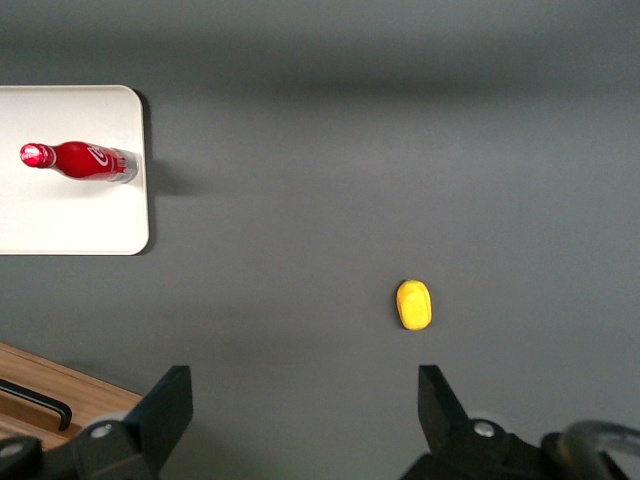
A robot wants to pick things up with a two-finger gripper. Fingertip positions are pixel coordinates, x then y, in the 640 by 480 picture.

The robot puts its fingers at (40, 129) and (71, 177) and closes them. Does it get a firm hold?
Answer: Yes

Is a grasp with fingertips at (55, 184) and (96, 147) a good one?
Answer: No

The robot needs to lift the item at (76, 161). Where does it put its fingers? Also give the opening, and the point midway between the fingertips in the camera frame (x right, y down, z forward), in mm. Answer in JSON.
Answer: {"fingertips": [[55, 179], [60, 139]], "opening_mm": 49, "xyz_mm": [-327, -99, 467]}

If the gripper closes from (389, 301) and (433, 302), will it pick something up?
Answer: Yes

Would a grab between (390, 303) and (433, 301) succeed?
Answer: Yes

